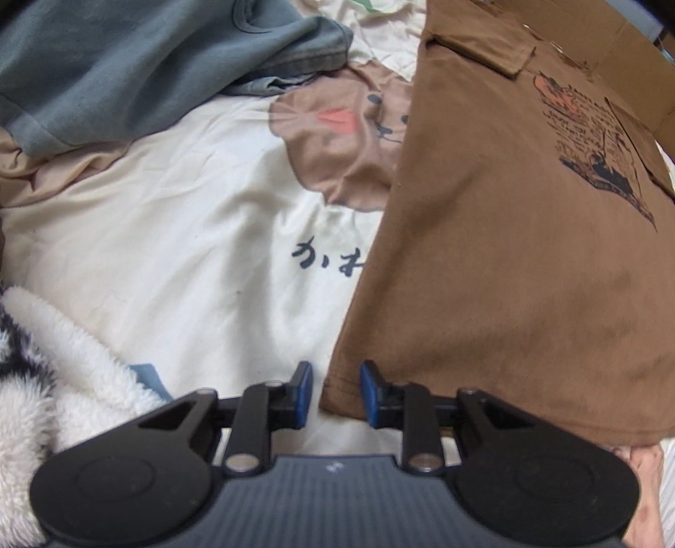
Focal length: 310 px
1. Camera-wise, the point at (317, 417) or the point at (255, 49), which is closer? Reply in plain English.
The nearer to the camera, of the point at (317, 417) and the point at (255, 49), is the point at (317, 417).
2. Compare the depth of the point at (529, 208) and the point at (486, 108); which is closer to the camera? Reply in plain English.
Of the point at (529, 208) and the point at (486, 108), nearest the camera position is the point at (529, 208).
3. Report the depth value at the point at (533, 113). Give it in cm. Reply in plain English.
The point at (533, 113) is at a depth of 24.6 cm.
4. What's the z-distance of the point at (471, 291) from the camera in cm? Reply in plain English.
Relative to the camera, the point at (471, 291) sits at a depth of 17.2 cm.
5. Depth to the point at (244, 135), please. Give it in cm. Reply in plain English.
The depth at the point at (244, 135) is 17.8 cm.
